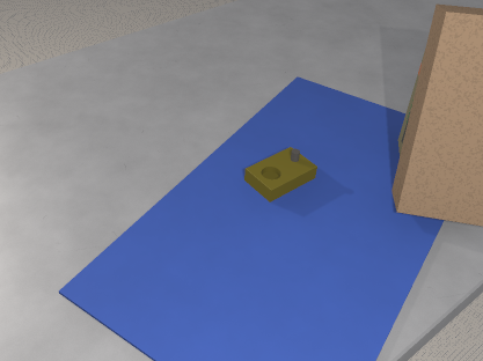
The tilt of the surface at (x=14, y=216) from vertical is 90 degrees.
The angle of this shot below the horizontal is 42 degrees.
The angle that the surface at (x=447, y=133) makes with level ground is 75 degrees.
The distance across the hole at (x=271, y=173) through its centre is 2 centimeters.
